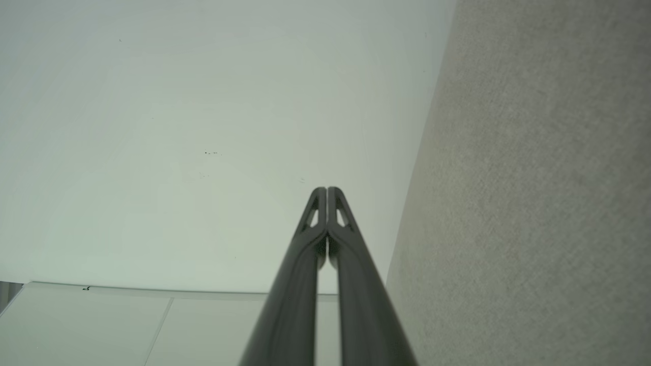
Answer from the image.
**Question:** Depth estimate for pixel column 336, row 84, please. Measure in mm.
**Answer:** 568

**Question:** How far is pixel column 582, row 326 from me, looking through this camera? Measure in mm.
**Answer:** 134

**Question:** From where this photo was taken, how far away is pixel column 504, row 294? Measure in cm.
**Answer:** 19.7

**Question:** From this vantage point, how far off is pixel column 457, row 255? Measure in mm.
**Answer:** 270

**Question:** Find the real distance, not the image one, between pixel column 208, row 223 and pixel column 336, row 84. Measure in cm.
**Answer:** 63.6

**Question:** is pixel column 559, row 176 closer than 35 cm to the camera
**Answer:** Yes

